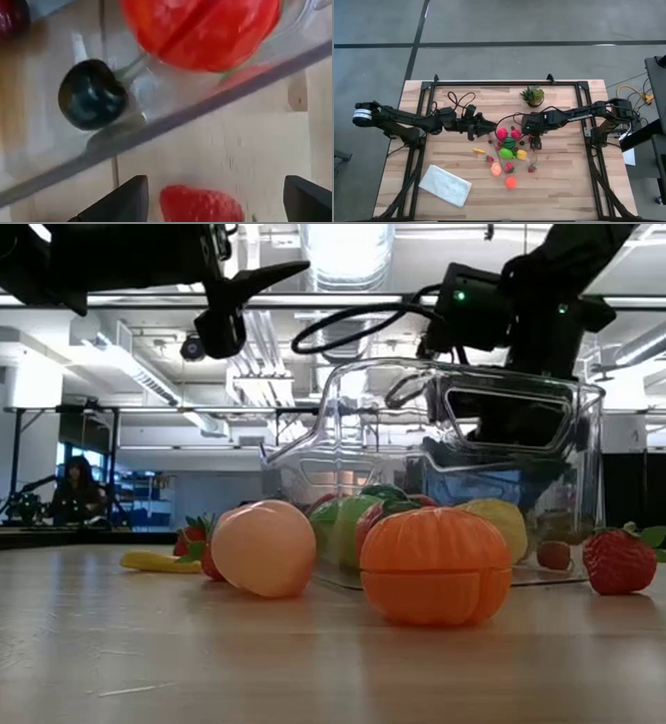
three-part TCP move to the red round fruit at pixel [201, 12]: left: 0.3 inches, then up: 2.3 inches, then back: 0.3 inches
